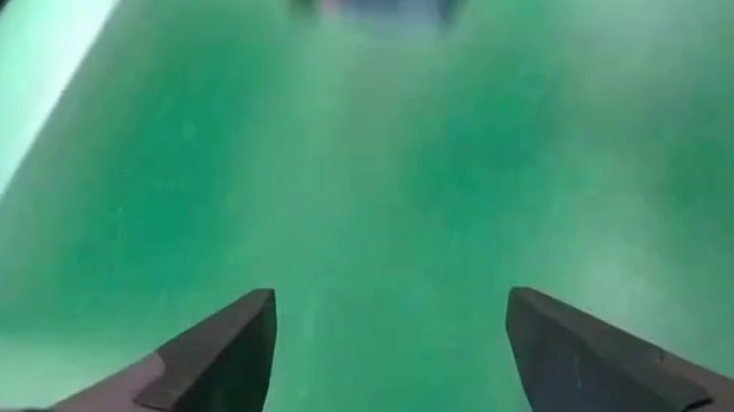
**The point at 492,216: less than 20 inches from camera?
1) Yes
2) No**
1

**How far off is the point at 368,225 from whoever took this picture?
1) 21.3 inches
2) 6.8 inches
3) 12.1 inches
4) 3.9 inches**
2

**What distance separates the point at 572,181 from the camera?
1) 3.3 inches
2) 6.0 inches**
2

